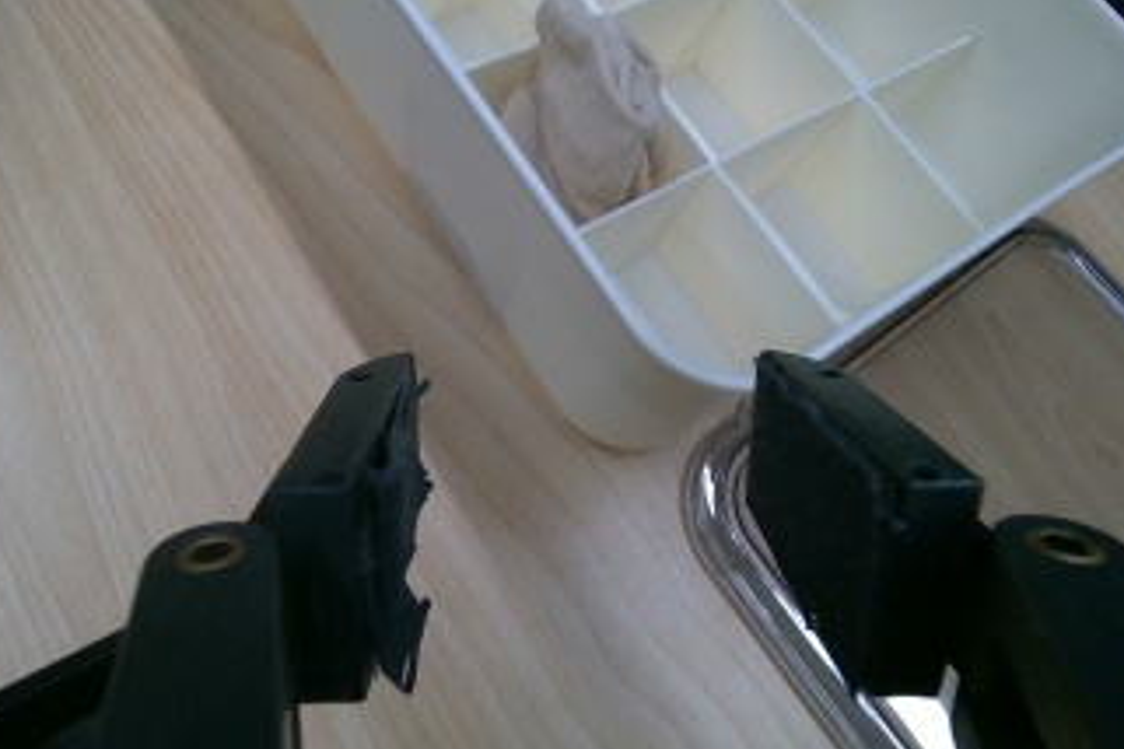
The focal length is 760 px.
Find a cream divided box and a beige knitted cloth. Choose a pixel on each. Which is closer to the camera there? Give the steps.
Cream divided box: at (912, 82), depth ≈ 25.2 cm
Beige knitted cloth: at (586, 113), depth ≈ 19.6 cm
Depths: 19.6 < 25.2
Answer: beige knitted cloth
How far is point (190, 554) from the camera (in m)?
0.07
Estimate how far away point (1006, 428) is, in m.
0.26
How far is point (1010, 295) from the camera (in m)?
0.28
